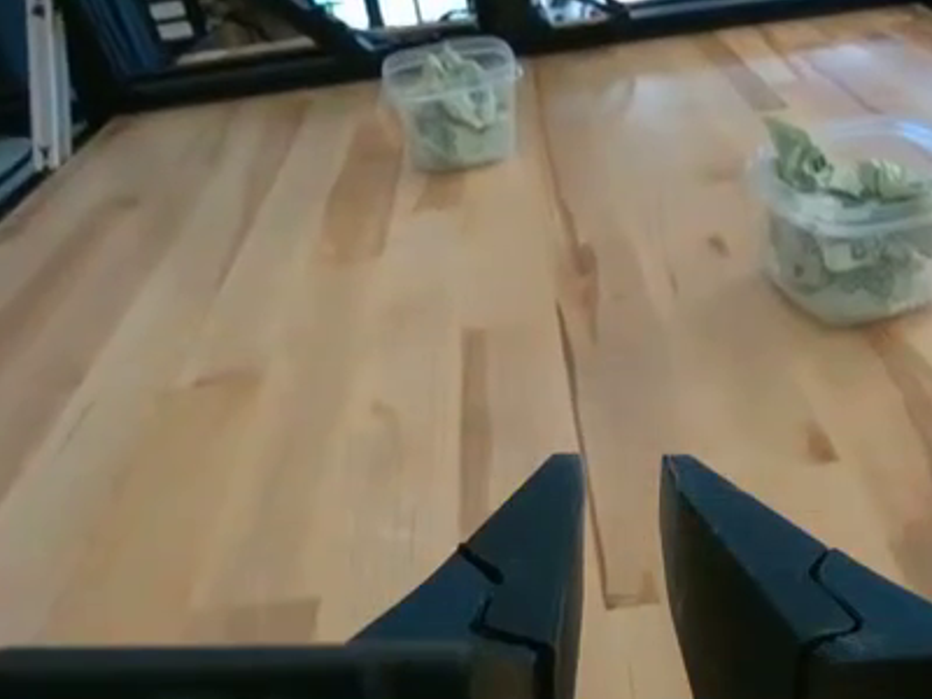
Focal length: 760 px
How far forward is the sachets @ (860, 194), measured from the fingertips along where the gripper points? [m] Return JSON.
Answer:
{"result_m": 0.214}
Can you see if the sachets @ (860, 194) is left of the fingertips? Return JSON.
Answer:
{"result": false}
